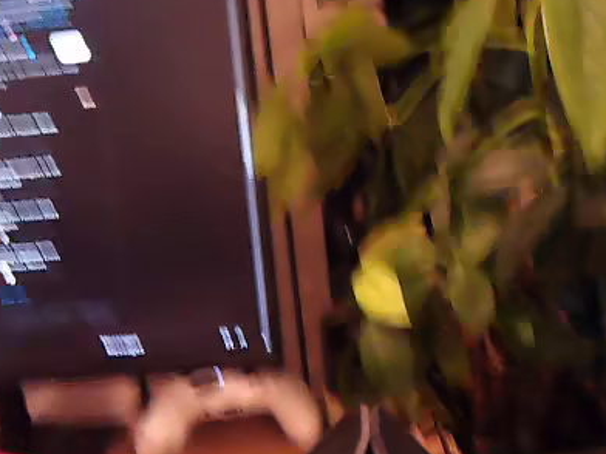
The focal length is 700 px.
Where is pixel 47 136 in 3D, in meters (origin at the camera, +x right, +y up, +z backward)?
(-0.172, 0.060, -0.497)

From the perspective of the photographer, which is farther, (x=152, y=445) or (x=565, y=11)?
(x=152, y=445)

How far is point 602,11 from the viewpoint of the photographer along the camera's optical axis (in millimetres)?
251

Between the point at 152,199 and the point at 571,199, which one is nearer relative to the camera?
the point at 571,199

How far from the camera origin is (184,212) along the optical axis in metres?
0.49

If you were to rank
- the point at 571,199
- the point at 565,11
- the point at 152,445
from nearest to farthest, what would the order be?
the point at 565,11 < the point at 571,199 < the point at 152,445

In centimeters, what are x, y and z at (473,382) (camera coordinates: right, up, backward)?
(12.6, -11.5, -50.8)

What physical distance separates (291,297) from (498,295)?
0.706 ft

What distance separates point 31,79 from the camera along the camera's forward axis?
495 mm

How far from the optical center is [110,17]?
48.2 cm

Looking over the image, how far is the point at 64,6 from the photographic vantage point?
48.6 cm

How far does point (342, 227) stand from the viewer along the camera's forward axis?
57.9cm

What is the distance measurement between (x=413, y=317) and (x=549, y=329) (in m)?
0.10

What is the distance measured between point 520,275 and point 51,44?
34.2 cm

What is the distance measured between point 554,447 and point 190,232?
0.32 meters

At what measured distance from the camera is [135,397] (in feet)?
2.21

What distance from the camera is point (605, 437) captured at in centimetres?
50.1

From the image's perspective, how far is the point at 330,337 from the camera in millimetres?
595

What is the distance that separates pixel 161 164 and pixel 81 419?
0.32m

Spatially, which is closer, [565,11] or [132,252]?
[565,11]

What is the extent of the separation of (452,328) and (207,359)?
17.2 cm

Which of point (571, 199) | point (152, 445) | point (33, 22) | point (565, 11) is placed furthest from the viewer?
point (152, 445)

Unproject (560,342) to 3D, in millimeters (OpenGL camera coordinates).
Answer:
(175, -79, -465)
